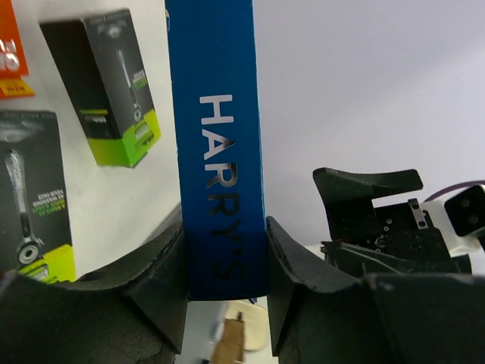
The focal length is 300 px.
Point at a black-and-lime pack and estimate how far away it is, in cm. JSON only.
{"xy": [95, 49], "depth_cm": 32.2}
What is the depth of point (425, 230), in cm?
28.5
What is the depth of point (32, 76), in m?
0.311
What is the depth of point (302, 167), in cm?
87.3
